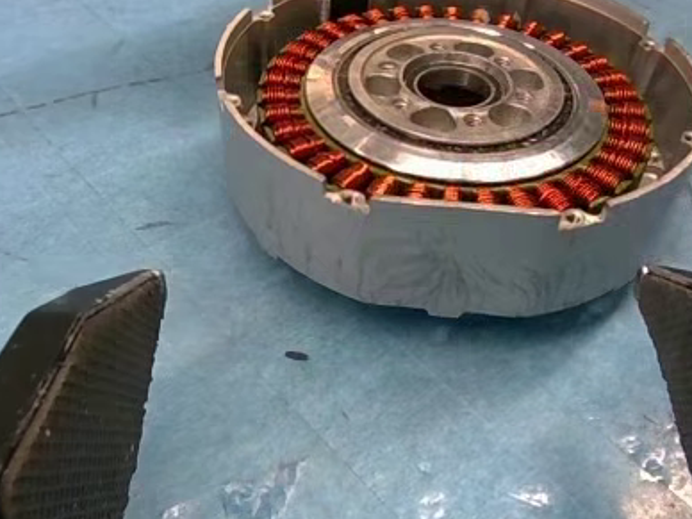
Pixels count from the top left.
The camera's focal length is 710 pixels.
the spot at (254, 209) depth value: 0.128 m.
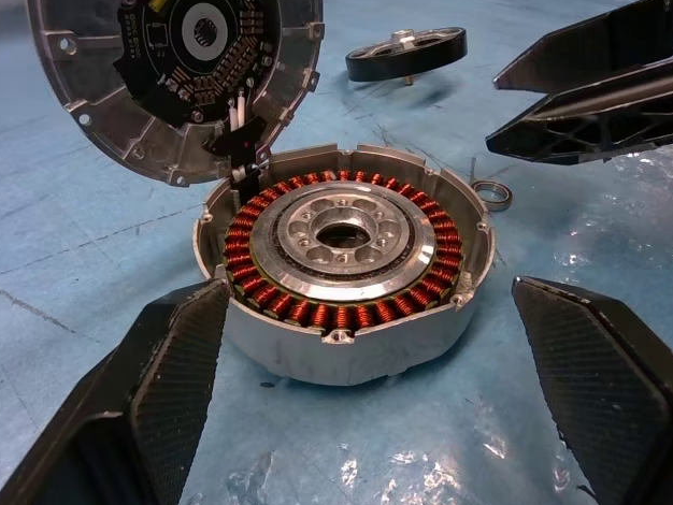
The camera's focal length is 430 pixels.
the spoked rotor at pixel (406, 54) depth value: 0.262 m.
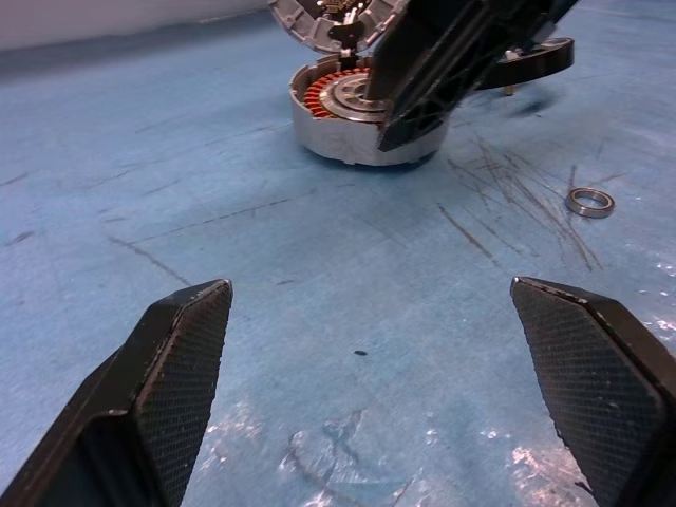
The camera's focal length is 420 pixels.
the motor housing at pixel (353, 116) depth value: 0.219 m.
